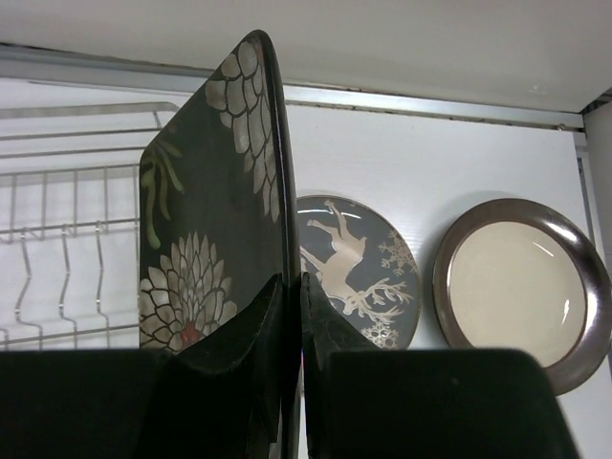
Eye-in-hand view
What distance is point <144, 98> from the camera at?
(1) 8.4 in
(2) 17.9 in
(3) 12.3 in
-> (2)
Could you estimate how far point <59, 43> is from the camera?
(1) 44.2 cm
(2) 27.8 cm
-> (1)
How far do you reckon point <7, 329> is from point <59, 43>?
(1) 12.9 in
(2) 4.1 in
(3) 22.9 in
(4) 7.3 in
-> (1)
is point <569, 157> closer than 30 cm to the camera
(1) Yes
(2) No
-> (2)
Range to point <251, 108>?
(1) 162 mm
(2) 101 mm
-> (1)
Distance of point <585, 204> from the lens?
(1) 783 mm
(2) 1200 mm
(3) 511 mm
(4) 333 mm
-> (3)
